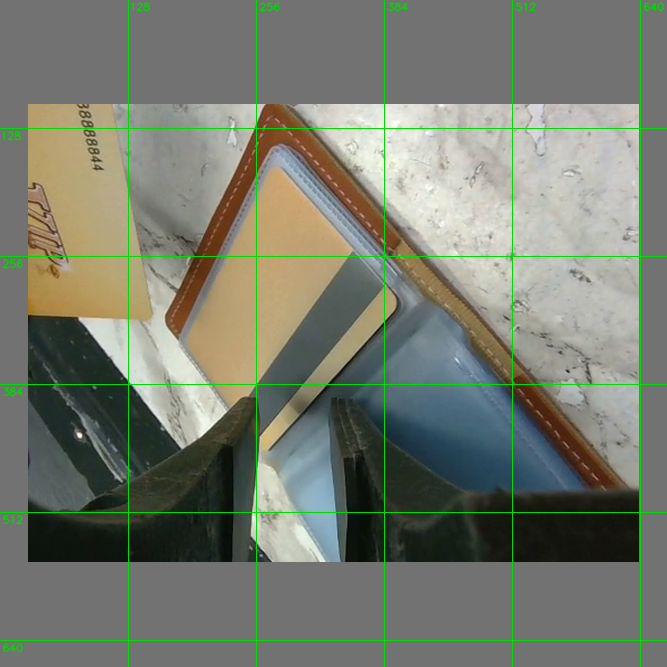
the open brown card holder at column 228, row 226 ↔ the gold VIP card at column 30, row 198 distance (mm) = 56
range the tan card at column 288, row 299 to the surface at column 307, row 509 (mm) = 74
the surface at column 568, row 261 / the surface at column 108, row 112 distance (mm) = 108
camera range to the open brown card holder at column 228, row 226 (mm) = 159
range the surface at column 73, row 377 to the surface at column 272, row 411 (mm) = 197
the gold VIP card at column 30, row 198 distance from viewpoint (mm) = 125
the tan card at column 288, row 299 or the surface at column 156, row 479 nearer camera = surface at column 156, row 479
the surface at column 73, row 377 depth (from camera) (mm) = 300
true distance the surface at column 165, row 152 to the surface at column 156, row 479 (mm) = 142
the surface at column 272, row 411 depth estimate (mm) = 165
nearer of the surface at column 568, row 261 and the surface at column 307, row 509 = surface at column 568, row 261
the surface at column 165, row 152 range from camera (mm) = 183
